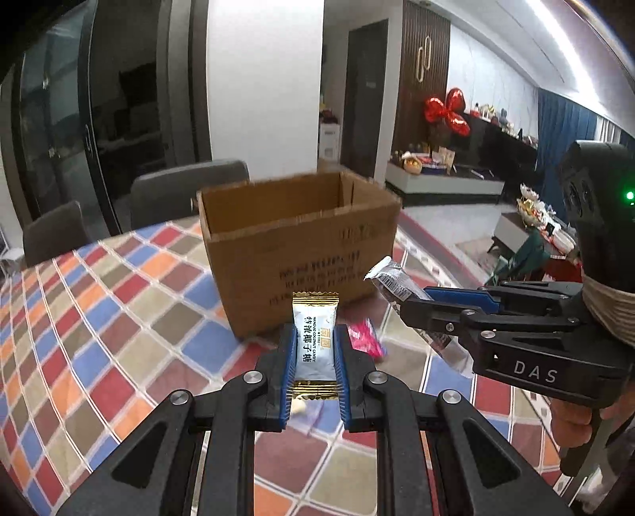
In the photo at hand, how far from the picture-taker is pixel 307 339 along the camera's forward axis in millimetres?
116

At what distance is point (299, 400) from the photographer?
23.6cm

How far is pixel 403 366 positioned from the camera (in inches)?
10.70

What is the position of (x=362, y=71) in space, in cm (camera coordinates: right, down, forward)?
(58.6, -245.8, 224.5)

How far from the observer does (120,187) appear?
2.339 m

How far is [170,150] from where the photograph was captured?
1.167 m

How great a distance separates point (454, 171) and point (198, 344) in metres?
2.895

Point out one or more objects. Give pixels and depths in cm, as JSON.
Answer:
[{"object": "coconut candy packet", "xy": [315, 344], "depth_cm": 11.4}, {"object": "open cardboard box", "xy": [302, 247], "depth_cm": 24.7}]

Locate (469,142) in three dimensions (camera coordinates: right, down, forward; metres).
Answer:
(1.878, -1.548, 2.222)

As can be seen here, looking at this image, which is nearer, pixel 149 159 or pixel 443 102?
pixel 443 102

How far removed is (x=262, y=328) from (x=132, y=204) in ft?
1.867

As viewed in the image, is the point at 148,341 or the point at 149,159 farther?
the point at 149,159

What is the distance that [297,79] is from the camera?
37.93 inches

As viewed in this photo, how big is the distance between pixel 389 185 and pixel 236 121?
1766 millimetres

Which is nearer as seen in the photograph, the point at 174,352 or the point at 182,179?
the point at 174,352

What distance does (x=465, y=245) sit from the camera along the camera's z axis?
1793mm

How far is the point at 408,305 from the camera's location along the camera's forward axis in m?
0.138

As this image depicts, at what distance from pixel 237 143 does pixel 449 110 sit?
2217 millimetres
